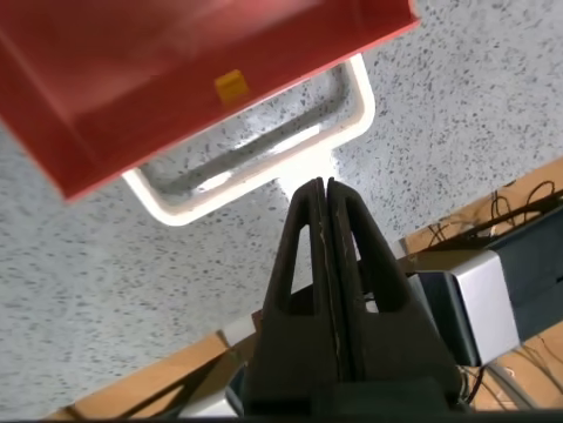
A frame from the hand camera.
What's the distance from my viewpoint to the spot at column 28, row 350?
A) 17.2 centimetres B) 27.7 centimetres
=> B)
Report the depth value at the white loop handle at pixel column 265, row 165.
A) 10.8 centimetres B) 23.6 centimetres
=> B)
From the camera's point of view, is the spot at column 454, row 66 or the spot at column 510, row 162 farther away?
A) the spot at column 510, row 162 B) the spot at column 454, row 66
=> A)
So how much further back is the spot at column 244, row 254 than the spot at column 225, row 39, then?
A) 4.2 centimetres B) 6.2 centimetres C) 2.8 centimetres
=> B)
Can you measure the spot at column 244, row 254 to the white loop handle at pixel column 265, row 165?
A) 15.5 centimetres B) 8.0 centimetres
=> B)
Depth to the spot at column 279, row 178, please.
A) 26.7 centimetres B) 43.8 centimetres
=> A)
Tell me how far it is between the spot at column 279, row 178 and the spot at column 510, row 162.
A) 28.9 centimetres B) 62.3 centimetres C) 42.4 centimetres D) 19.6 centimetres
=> D)
